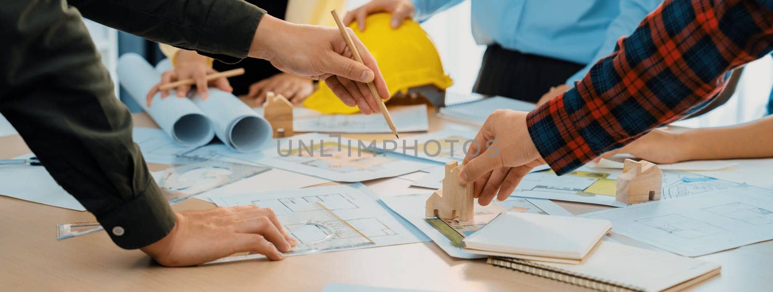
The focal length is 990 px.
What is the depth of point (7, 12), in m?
0.927
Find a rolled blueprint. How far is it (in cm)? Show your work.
Pixel: (230, 118)
Endpoints: (158, 63), (265, 145)
Span in pixels = sqrt((265 - 158)^2 + (145 - 63)^2) = 135 px
True span: about 21.1 cm
Depth = focal length * true span / span in pixels = 990 * 21.1 / 135 = 154.7 cm
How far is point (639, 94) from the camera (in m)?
1.105
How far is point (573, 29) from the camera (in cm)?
184.2
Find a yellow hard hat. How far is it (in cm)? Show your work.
Pixel: (393, 61)
Endpoints: (303, 103), (431, 42)
Span in pixels = sqrt((431 - 303)^2 + (103 - 42)^2) = 142 px
True span: about 26.1 cm
Depth = focal length * true span / span in pixels = 990 * 26.1 / 142 = 182.0 cm
